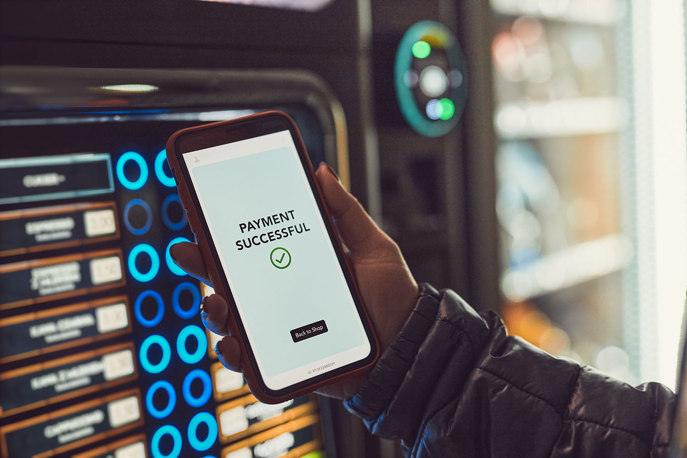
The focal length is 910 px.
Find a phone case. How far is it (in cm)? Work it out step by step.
Pixel: (218, 277)
Edges: (198, 127), (311, 390)
Size in the image = sqrt((311 - 198)^2 + (390 - 127)^2) = 286 px
Actual size ≈ 15.2 cm
Depth = focal length * actual size / size in the image = 910 * 15.2 / 286 = 48.4 cm
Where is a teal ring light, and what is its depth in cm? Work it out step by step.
Pixel: (407, 92)
Edges: (427, 20), (431, 136)
Size in the image = sqrt((431 - 427)^2 + (136 - 20)^2) = 116 px
Actual size ≈ 8.3 cm
Depth = focal length * actual size / size in the image = 910 * 8.3 / 116 = 65.1 cm
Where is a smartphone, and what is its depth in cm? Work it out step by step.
Pixel: (272, 253)
Edges: (220, 122), (324, 383)
Size in the image = sqrt((324 - 220)^2 + (383 - 122)^2) = 281 px
Actual size ≈ 15.3 cm
Depth = focal length * actual size / size in the image = 910 * 15.3 / 281 = 49.5 cm
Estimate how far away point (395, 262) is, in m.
0.538
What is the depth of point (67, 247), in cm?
46.1
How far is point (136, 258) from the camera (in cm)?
48.6
